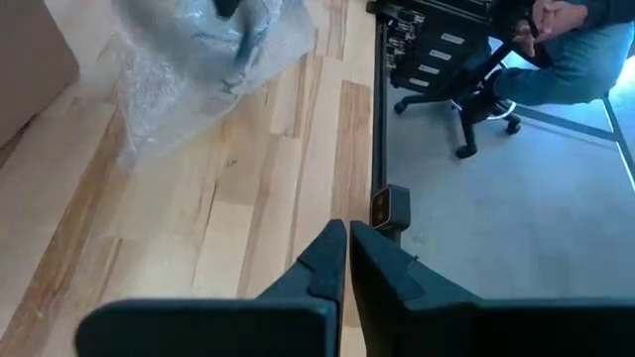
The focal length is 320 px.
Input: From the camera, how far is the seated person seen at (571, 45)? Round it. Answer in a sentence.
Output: From the lens, the seated person seen at (571, 45) is about 94 cm away.
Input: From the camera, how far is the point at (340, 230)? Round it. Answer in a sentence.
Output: From the lens, the point at (340, 230) is about 10 cm away.
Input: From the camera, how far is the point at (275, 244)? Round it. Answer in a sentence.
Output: From the lens, the point at (275, 244) is about 35 cm away.
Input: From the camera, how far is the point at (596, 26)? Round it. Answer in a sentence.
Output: From the lens, the point at (596, 26) is about 90 cm away.
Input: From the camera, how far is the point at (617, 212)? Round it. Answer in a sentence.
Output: From the lens, the point at (617, 212) is about 163 cm away.
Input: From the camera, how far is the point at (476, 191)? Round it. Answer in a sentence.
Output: From the lens, the point at (476, 191) is about 146 cm away.
